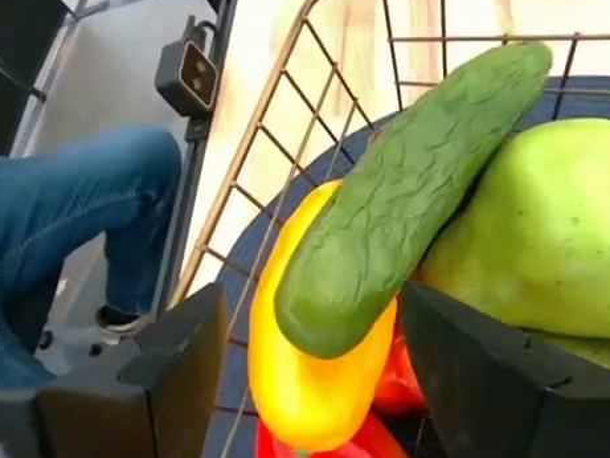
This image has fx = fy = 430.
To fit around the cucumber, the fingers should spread 3.4 cm.
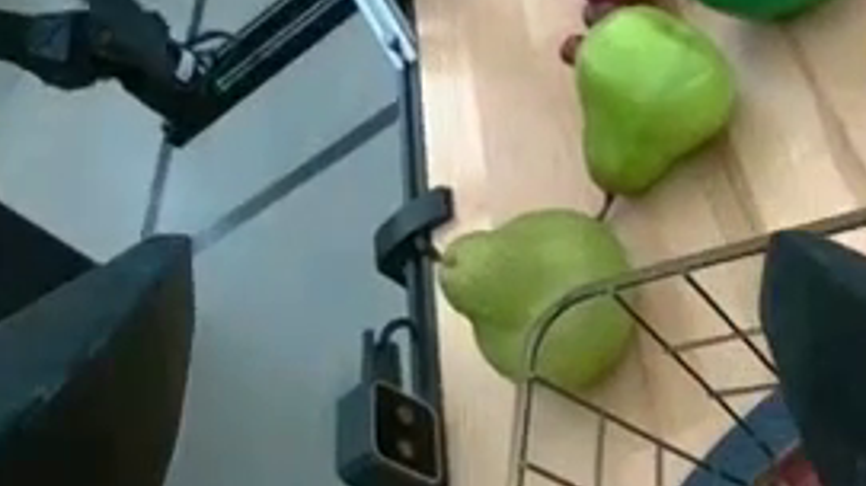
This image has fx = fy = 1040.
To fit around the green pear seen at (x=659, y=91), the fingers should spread 7.4 cm.
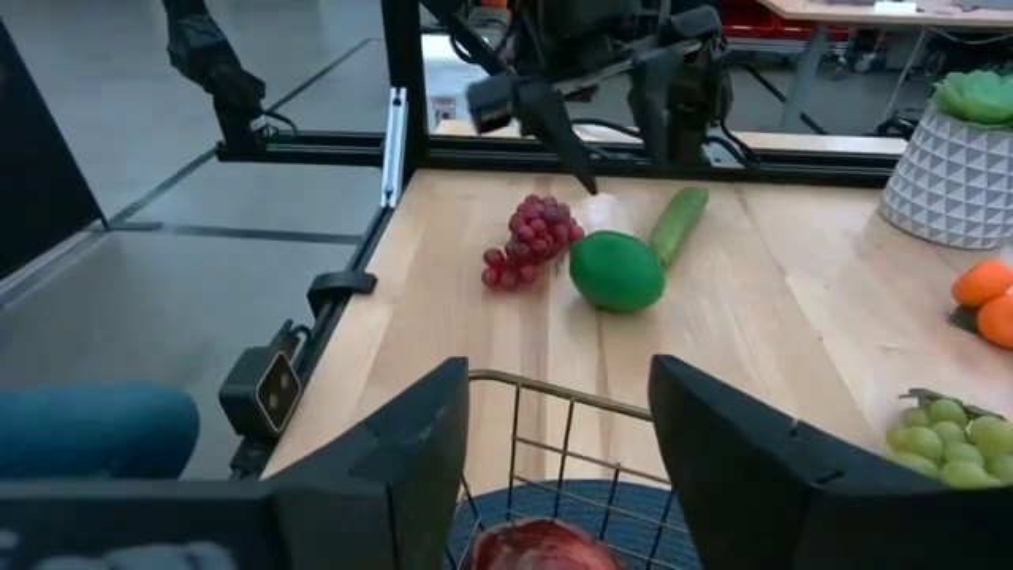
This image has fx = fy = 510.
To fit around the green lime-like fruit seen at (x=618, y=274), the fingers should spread 7.8 cm.
